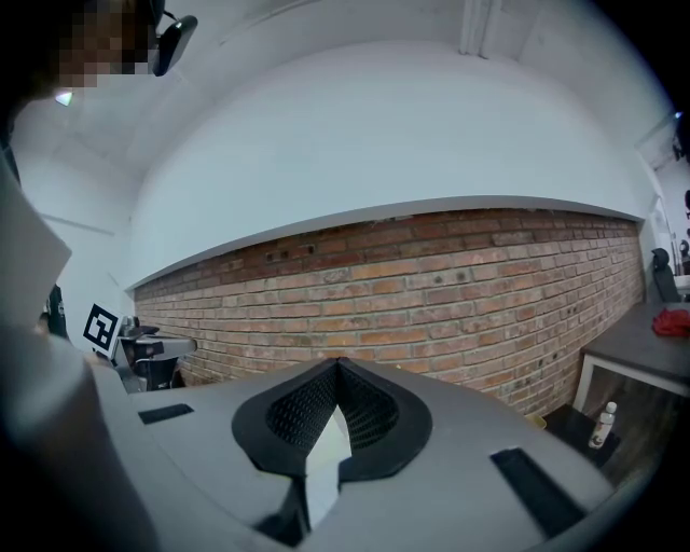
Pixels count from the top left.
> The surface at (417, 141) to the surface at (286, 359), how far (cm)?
95.3 centimetres.
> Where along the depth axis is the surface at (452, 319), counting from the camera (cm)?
49.5 centimetres.
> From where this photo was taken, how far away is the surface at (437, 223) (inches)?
20.9 inches.
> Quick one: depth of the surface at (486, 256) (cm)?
48.3 centimetres.
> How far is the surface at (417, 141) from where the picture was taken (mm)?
432 millimetres.
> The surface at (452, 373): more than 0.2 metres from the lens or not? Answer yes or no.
Yes.
